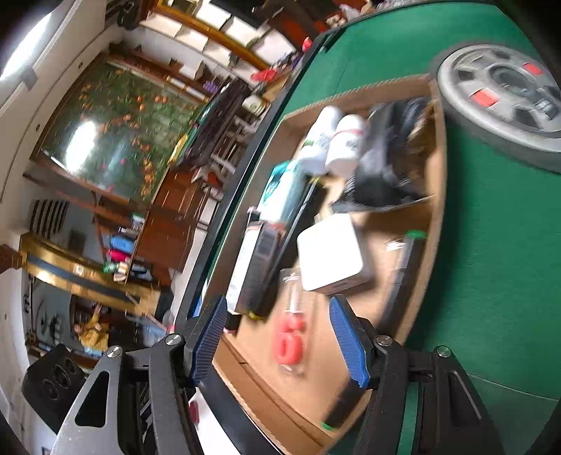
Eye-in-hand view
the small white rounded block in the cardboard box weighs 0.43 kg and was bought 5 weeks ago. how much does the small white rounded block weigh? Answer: 0.43 kg
Which one is deeper in the image, the spot at pixel 283,353 or the white box at 329,255? Answer: spot at pixel 283,353
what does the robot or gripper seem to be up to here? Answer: it looks like it's reaching over a container of small items, maybe to pick one out or put one in.
what depth is the spot at 291,333 at
Report lengths in cm. No need to be exact. Number only. Answer: 17
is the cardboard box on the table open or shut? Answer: it's open at the top, so you can see the stuff inside.
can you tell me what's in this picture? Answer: a tilted wide-angle view of a gripper with black and blue fingers over a cardboard box of small household items on a green surface, with a cluttered room behind it.
How far is it from the white box at 329,255 over to the spot at pixel 283,353 in cm? No need to be exact. Number only. Answer: 9
How far does the spot at pixel 389,214 sit from the spot at 291,333 in cm? No need to be exact. Number only. Answer: 12
